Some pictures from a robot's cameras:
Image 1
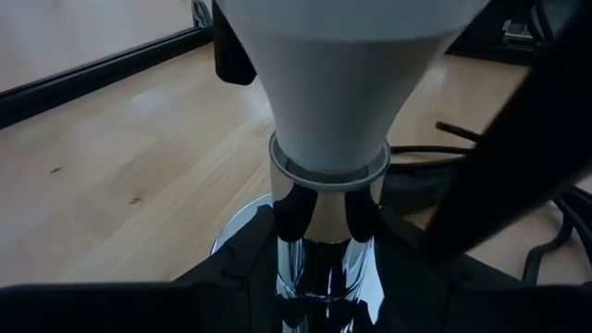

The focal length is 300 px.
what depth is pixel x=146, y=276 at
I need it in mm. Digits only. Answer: 151
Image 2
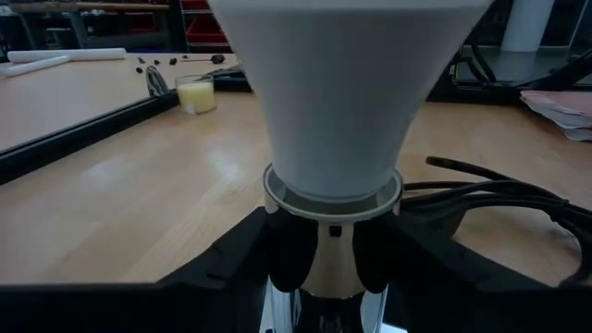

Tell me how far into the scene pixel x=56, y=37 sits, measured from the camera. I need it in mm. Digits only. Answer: 2698
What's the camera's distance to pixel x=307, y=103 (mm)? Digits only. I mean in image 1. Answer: 68
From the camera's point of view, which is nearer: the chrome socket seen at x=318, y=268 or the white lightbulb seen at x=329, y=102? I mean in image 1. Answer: white lightbulb
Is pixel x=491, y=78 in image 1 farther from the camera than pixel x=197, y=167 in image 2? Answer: Yes.
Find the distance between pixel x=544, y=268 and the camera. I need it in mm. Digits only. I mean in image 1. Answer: 164
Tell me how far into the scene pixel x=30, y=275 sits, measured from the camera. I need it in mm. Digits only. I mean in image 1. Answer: 149
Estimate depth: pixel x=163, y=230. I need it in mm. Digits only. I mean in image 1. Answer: 174
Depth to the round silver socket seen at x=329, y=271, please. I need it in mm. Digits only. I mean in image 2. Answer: 86
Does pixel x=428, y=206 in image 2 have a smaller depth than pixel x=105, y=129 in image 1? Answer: Yes.
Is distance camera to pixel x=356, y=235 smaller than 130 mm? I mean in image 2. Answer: Yes.
